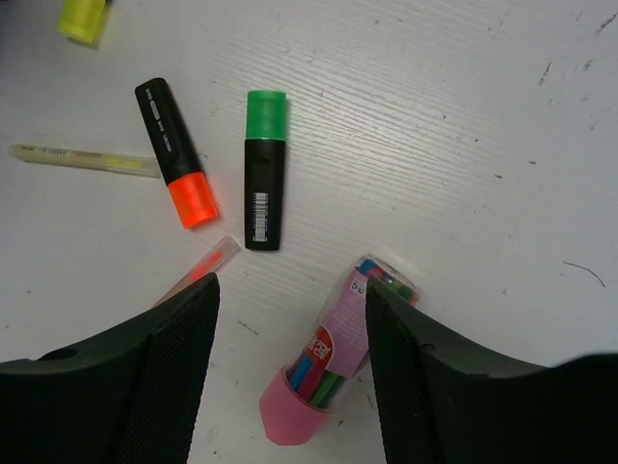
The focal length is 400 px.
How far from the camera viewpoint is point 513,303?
257mm

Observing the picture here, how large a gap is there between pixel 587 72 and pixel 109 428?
11.93 inches

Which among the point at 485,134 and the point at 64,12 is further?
the point at 64,12

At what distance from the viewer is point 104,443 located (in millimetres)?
67

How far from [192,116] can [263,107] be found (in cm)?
5.7

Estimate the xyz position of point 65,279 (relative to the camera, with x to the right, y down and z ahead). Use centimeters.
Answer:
(-18.6, 3.6, 30.3)

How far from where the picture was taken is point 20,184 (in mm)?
306

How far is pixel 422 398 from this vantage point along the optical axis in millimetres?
75

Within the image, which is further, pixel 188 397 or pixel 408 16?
pixel 408 16

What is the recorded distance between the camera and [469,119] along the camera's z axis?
0.843 ft

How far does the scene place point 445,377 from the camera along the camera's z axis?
63 millimetres

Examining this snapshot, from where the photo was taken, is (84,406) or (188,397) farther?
(188,397)

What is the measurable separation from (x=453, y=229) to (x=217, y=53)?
201 mm

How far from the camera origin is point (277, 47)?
0.273 m

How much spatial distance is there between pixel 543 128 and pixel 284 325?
0.694 ft

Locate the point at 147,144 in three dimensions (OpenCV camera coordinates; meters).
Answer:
(-0.117, -0.063, 0.290)

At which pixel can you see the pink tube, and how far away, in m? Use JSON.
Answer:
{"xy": [319, 371], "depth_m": 0.236}

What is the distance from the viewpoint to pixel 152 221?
291 millimetres
